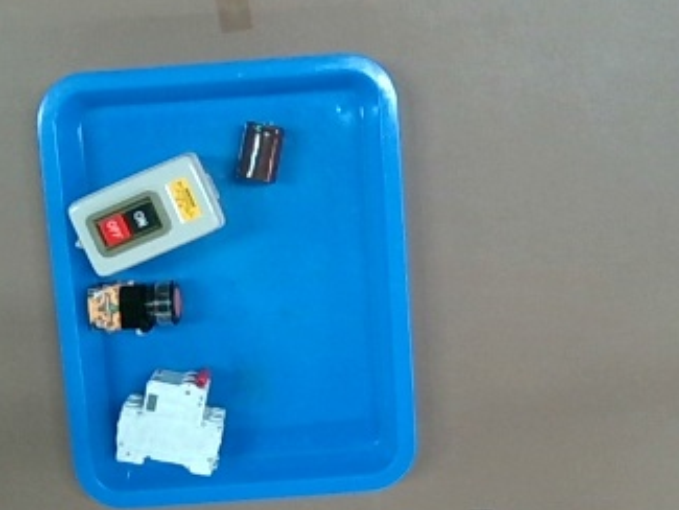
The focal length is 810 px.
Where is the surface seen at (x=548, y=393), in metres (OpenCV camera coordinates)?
(0.167, 0.112, 0.664)

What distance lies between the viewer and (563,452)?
0.672m

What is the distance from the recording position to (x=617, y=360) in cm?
66.5

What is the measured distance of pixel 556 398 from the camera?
2.181 feet

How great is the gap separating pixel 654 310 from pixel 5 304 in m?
0.515

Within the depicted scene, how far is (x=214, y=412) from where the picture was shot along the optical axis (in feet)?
2.042

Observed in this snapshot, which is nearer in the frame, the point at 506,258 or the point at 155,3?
the point at 155,3

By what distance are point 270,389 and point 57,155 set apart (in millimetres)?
243

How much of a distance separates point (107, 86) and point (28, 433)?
0.283m

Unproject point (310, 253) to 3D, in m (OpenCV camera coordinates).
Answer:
(-0.024, -0.001, 0.632)

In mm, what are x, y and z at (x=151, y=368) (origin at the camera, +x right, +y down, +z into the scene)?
(-150, 90, 634)

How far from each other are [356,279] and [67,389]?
237mm

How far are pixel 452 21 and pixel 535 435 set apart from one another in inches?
13.19

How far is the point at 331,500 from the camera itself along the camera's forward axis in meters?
0.661

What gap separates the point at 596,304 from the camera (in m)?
0.657

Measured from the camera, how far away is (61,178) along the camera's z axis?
1.901 feet

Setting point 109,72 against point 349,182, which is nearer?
point 109,72

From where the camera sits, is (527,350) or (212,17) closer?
(212,17)

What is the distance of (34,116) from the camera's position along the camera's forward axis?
0.603m

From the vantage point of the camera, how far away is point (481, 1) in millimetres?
618

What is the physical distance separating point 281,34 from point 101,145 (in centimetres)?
16.0
